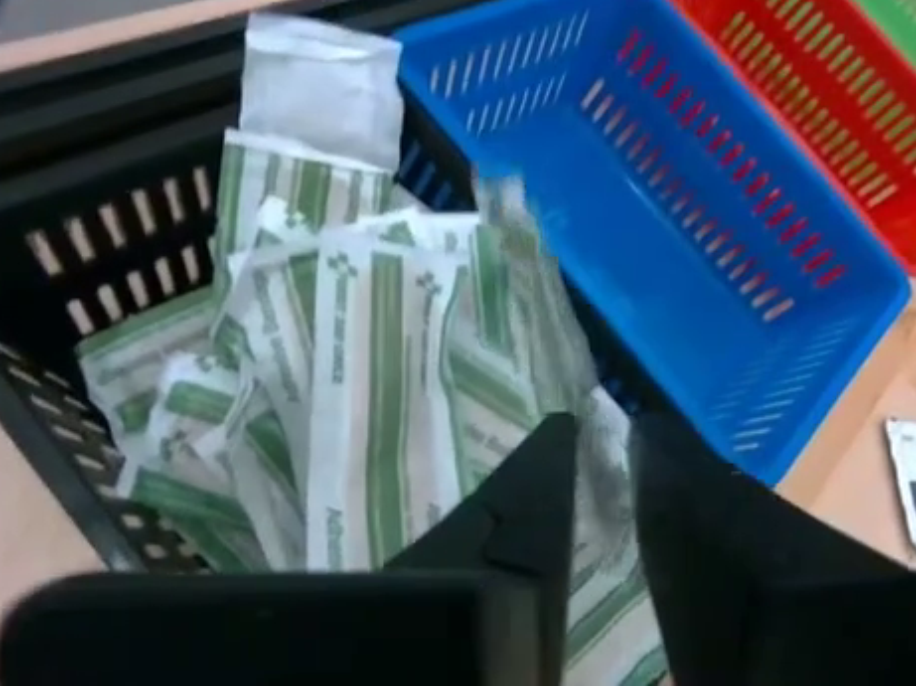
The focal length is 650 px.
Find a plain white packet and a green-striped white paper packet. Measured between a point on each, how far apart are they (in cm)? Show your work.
Plain white packet: at (318, 68), depth ~ 14.8 cm
Green-striped white paper packet: at (380, 460), depth ~ 12.3 cm
Gap across the image ~ 8.8 cm
Depth gap = 14.8 - 12.3 = 2.5 cm
Total distance = sqrt(gap across the image**2 + depth gap**2) = sqrt(8.8**2 + 2.5**2) = 9.1 cm
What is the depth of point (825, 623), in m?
0.046
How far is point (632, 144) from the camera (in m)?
0.256
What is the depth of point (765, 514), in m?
0.069
